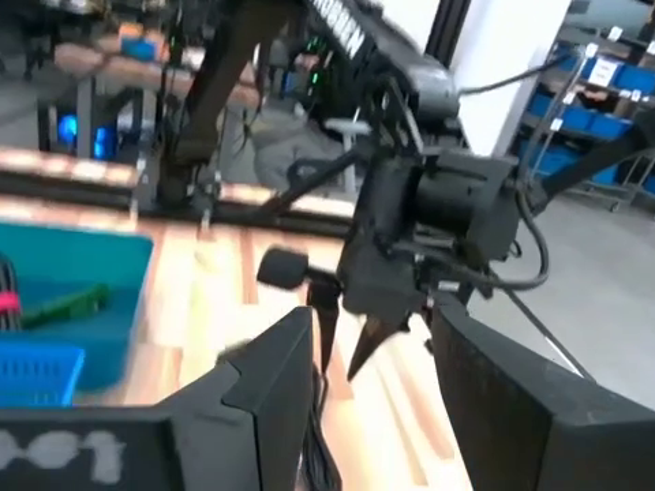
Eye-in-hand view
### After going 0.4 meters forward, am I still short of the red strap near (2, 302)? Reply YES or NO.
NO

### hmm, the red strap near (2, 302)... left of my hand or right?
left

